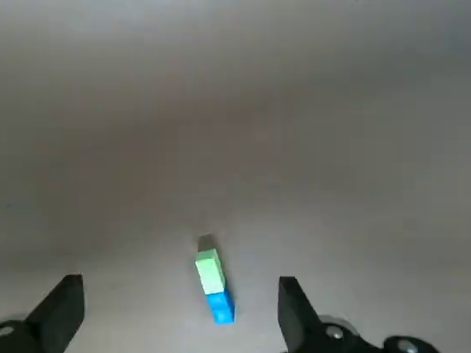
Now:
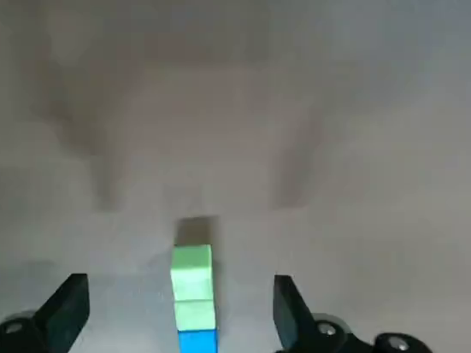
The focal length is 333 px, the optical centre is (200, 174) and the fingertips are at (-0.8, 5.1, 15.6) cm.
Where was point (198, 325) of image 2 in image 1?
[217, 290]
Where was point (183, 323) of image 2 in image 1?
[207, 290]
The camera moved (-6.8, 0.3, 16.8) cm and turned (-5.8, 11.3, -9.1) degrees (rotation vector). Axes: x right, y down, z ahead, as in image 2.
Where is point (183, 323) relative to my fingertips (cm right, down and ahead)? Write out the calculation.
Match in image 1: (207, 290)
Lens distortion: small
With the camera's turn undone = (207, 290) rotated by (5.8, -11.3, 9.1) degrees = (126, 250)
Parallax in y = 250 - 323 = -73 px
Pixels from centre = 250 - 174 = 76 px
Depth = (focal length × move down - pixels from centre × move ahead) / parallax = (333 × 0.3 - 76 × 16.8) / (-73) = (99.9 - 1276.8) / (-73) = -1176.9 / (-73) = 16.1 cm
Right of the camera = (x - centre x) × depth / focal length = (183 - 200) × 16.1 / 333 = -0.8 cm
Down from the camera = (y - centre y) × depth / focal length = (323 - 174) × 16.1 / 333 = 7.2 cm
Offset = (right, down, depth) - fingertips = (-0.8, 7.2, 16.1) - (-0.8, 5.1, 15.6) = (0.0, 2.1, 0.5) cm
Is that point where the fingertips would close? no
